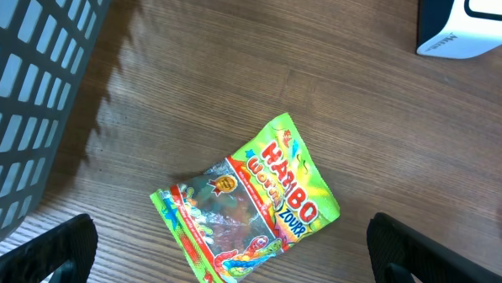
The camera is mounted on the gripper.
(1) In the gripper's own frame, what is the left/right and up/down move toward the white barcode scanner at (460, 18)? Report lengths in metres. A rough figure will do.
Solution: Right 0.25 metres and up 0.05 metres.
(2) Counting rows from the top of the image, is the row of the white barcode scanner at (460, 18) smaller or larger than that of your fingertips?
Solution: Smaller.
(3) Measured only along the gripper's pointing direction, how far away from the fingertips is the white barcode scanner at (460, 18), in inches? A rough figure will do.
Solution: 10 inches.
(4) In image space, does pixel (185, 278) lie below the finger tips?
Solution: Yes.
